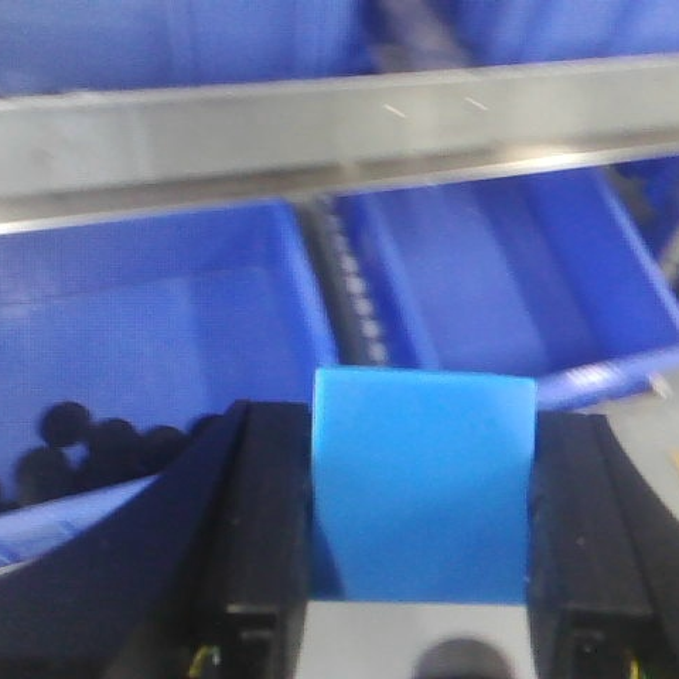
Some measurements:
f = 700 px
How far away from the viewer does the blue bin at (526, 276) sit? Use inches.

roughly 46.4 inches

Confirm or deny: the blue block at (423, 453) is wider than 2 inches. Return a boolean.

false

